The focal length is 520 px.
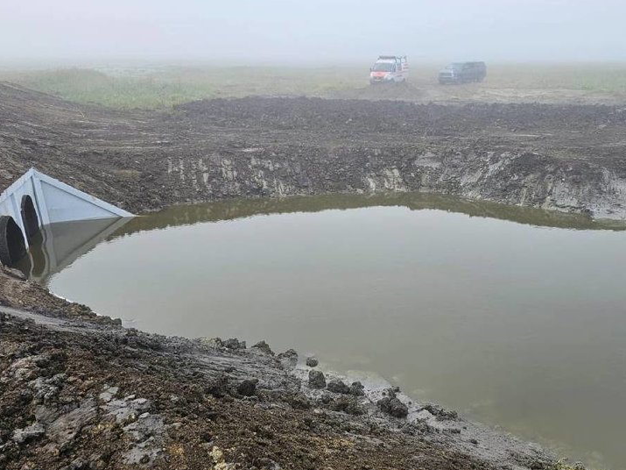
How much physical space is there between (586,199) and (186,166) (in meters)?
13.3

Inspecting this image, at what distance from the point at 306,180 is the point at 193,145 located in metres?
4.90

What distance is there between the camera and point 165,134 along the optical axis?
22.3 m

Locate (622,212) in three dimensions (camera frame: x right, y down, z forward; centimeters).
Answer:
(925, -67, 1469)

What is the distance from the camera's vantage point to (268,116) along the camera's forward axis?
2630cm

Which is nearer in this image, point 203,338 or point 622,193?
point 203,338

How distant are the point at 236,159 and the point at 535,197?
10443 mm

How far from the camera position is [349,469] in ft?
14.1

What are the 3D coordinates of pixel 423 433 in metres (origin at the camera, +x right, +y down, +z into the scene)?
(1.33, 2.38, 6.15)

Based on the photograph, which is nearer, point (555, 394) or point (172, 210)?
point (555, 394)

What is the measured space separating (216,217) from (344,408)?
10.8m

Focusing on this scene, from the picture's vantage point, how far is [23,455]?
4262 mm

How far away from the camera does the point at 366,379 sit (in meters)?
8.04

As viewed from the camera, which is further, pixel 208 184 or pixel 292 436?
pixel 208 184

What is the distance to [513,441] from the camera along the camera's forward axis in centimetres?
653

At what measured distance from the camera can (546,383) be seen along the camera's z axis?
759 centimetres

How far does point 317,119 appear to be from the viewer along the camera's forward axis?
25.1 m

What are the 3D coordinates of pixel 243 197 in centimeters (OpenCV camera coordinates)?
(-232, -127, 1789)

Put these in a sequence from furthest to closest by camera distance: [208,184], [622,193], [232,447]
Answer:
[208,184]
[622,193]
[232,447]

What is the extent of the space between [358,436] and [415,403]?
218 centimetres

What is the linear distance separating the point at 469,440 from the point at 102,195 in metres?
13.6

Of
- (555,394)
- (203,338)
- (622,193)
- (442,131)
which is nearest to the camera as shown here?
(555,394)

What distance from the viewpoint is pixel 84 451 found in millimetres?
4255
